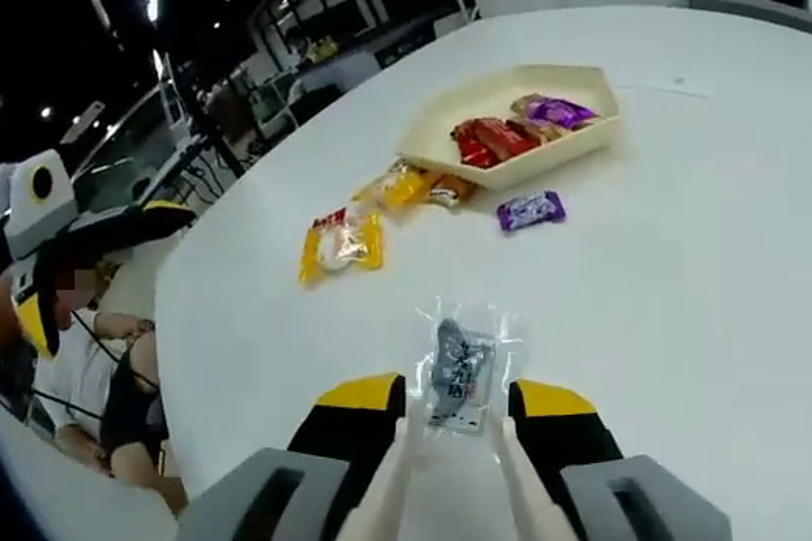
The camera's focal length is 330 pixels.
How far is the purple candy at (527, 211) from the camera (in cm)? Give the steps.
True size ≈ 4.3 cm
Edges: (499, 217), (562, 204)
Size in the image = √((562 - 499)² + (217 - 204)²) = 64 px
Depth = focal length · true size / size in the image = 330 · 4.3 / 64 = 22.2 cm
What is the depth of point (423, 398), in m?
0.153
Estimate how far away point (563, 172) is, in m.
0.242
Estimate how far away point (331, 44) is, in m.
2.271
